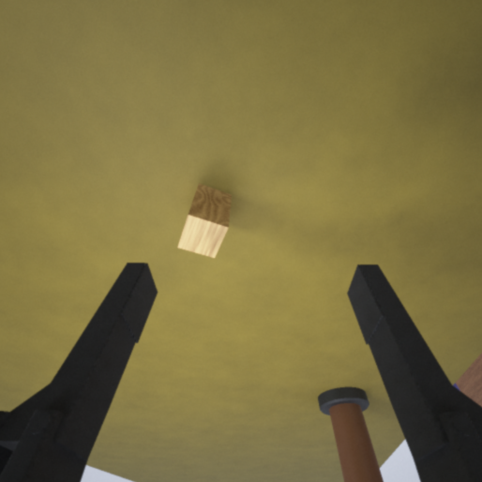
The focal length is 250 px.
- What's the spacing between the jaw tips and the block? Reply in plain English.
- Distance from the fingertips to the block: 5.4 centimetres.
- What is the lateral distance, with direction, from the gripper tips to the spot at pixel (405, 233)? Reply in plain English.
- To line the gripper up with the spot at pixel (405, 233), it needs to move 13.8 centimetres to the right.
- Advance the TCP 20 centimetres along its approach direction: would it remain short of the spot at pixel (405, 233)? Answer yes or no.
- No.
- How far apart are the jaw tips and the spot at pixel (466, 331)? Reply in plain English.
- Measured from the fingertips, the spot at pixel (466, 331) is 37.0 centimetres away.
